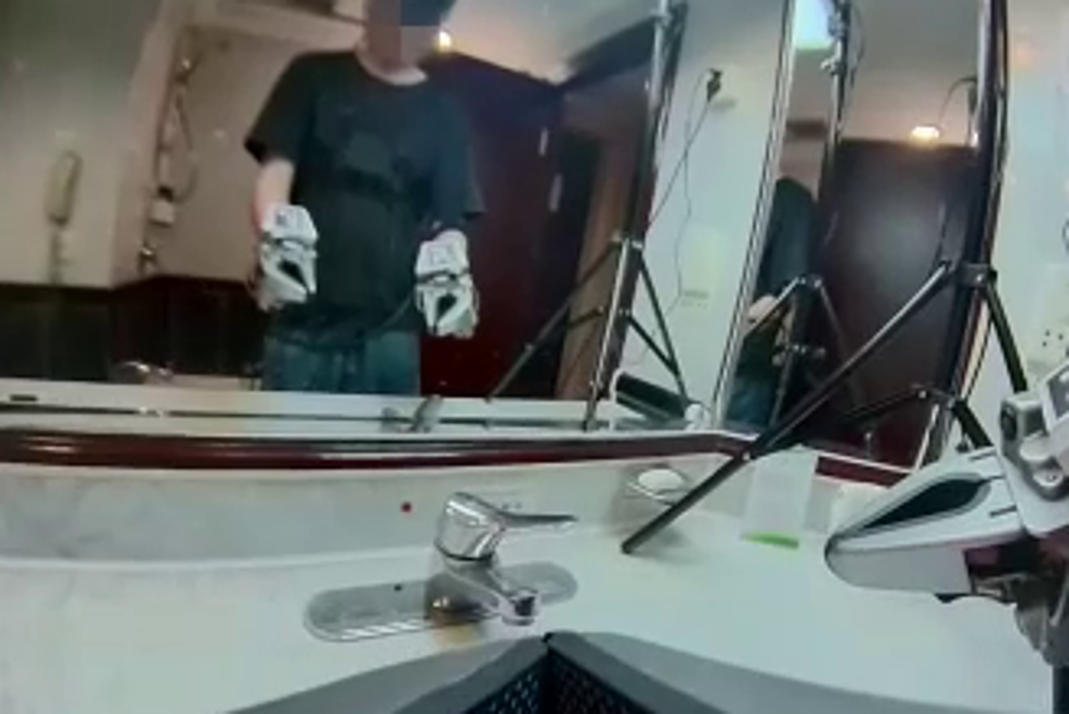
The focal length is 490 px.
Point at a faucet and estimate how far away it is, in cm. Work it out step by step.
Position in the image: (467, 536)
Edge pixels: (473, 605), (507, 513)
Apparent size = sqrt((507 - 473)^2 + (605 - 513)^2) = 98 px
True size: about 8.1 cm
Depth = focal length * true size / apparent size = 490 * 8.1 / 98 = 40.5 cm
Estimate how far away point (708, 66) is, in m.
1.055
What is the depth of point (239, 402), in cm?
85.5
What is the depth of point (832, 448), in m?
0.717
